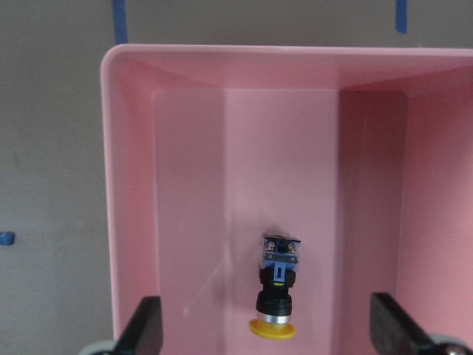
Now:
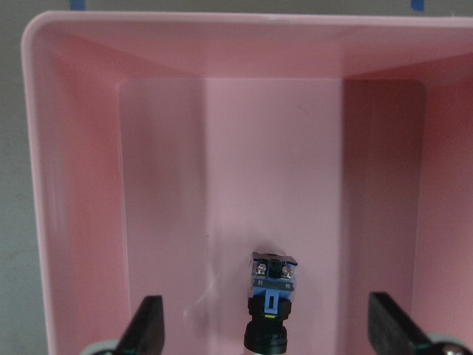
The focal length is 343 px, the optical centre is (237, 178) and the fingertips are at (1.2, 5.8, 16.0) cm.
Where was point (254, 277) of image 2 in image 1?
[265, 252]
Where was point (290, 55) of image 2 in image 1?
[296, 73]
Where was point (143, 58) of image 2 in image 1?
[180, 74]
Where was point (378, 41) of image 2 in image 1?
[366, 64]
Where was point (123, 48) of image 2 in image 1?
[167, 68]
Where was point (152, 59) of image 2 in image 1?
[187, 75]
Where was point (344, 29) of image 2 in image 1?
[340, 57]
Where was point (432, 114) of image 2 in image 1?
[414, 119]
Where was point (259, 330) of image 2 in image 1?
[269, 295]
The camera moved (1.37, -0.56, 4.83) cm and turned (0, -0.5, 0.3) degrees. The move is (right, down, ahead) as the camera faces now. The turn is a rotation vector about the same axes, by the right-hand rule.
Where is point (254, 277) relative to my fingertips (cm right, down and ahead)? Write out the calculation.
Same point in image 1: (265, 252)
Lens distortion: small
Without the rotation = (265, 252) rotated by (0, 0.5, -0.3) degrees = (268, 252)
Disparity in y = 252 − 277 = -25 px
Pixels from centre = 252 − 178 = 74 px
Depth = (focal length × move down − pixels from centre × move ahead) ÷ disparity = (343 × (-0.56) − 74 × 4.83) ÷ (-25) = (-192.08 − 357.42) ÷ (-25) = -549.5 ÷ (-25) = 22.0 cm
Right of the camera = (x − centre x) × depth ÷ focal length = (254 − 237) × 22.0 ÷ 343 = 1.1 cm
Down from the camera = (y − centre y) × depth ÷ focal length = (277 − 178) × 22.0 ÷ 343 = 6.3 cm
From the fingertips = (right, down, depth) − fingertips = (1.1, 6.3, 22.0) − (1.2, 5.8, 16.0) = (-0.1, 0.5, 6.0) cm
Is that point where the fingertips would close? no
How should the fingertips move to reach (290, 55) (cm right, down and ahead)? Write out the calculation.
Same point in image 1: (296, 73)
Lens distortion: small
Without the rotation = (296, 73) rotated by (0, 0.5, -0.3) degrees = (299, 73)
Disparity in y = 73 − 55 = 18 px
Pixels from centre = 73 − 178 = -105 px
Depth = (focal length × move down − pixels from centre × move ahead) ÷ disparity = (343 × (-0.56) − (-105) × 4.83) ÷ 18 = (-192.08 − (-507.15)) ÷ 18 = 315.07 ÷ 18 = 17.5 cm
Right of the camera = (x − centre x) × depth ÷ focal length = (290 − 237) × 17.5 ÷ 343 = 2.7 cm
Down from the camera = (y − centre y) × depth ÷ focal length = (55 − 178) × 17.5 ÷ 343 = -6.3 cm
From the fingertips = (right, down, depth) − fingertips = (2.7, -6.3, 17.5) − (1.2, 5.8, 16.0) = (1.5, -12.1, 1.5) cm
Is that point where the fingertips would close? no
